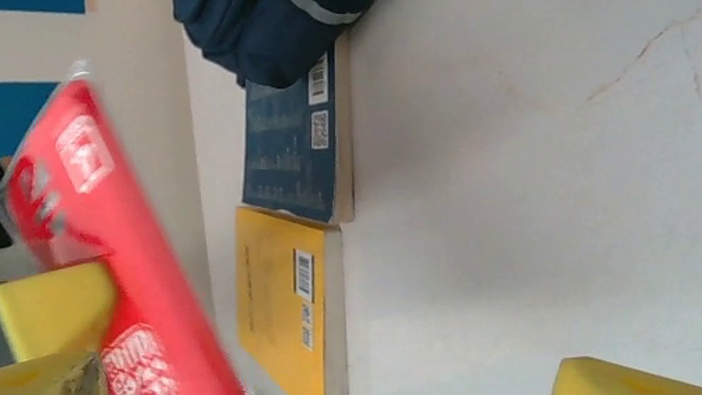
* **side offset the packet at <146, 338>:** 58 mm to the left
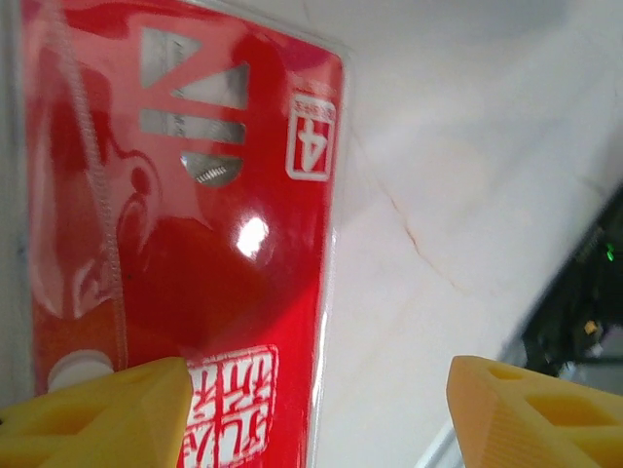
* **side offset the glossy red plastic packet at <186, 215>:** 32 mm to the left
